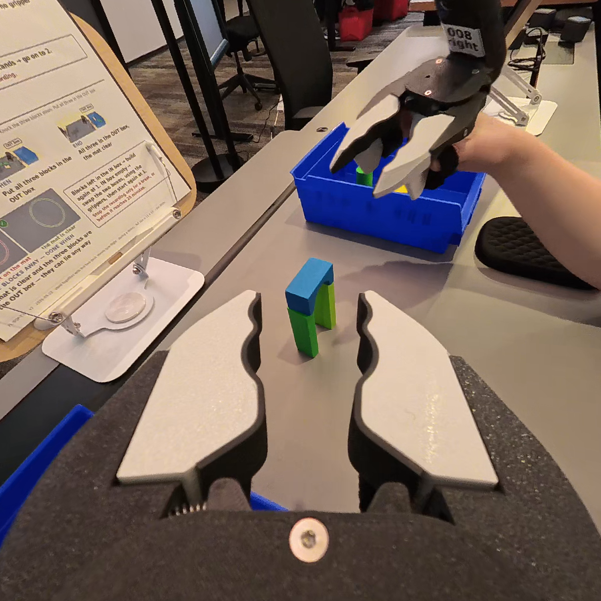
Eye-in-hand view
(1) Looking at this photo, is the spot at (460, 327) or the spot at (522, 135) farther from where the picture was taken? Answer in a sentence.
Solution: The spot at (460, 327) sits farther back.
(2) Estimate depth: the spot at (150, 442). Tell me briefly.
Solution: About 67 mm from the camera.
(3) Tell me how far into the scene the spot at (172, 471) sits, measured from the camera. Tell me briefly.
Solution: Around 62 mm.
